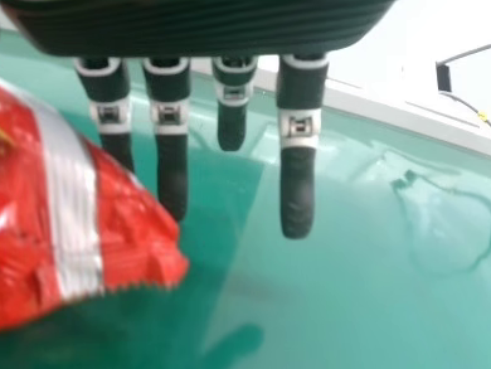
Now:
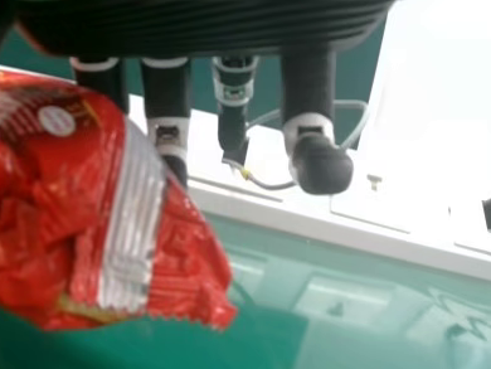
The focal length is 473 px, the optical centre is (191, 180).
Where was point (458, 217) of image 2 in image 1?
[411, 76]
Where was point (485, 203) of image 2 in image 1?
[438, 64]
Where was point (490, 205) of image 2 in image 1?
[442, 67]
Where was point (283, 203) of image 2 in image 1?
hidden
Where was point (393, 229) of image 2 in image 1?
[347, 84]
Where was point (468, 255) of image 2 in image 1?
[417, 112]
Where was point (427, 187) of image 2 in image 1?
[382, 44]
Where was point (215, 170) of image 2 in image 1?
hidden
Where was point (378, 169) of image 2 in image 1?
hidden
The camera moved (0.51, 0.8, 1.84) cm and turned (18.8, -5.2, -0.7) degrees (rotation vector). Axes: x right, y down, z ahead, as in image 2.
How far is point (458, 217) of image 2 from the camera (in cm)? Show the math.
Same point in image 1: (411, 76)
Lens distortion: too large to triangulate
Depth ~ 44.9 cm
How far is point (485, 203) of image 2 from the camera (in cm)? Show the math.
Same point in image 1: (438, 64)
Lens distortion: too large to triangulate
Depth ~ 46.3 cm
